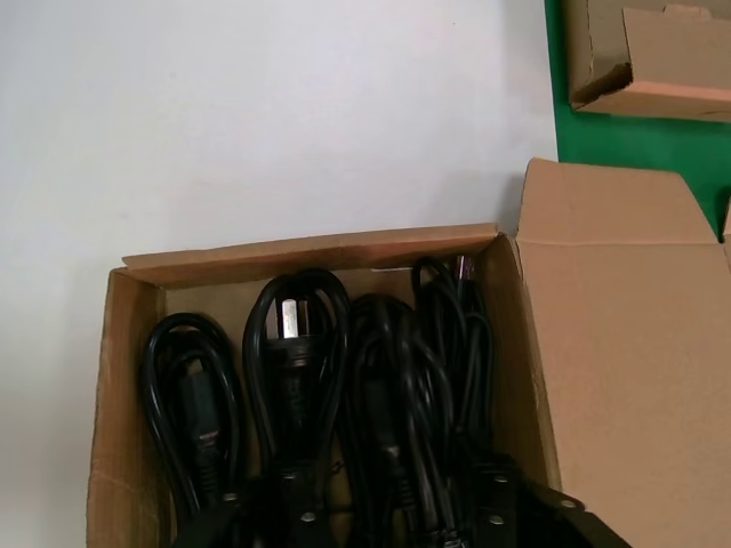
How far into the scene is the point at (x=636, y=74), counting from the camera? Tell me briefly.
About 0.239 meters from the camera.
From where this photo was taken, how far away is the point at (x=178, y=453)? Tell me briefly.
Approximately 0.204 meters.
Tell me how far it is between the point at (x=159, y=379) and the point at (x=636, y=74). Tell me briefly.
~0.293 meters
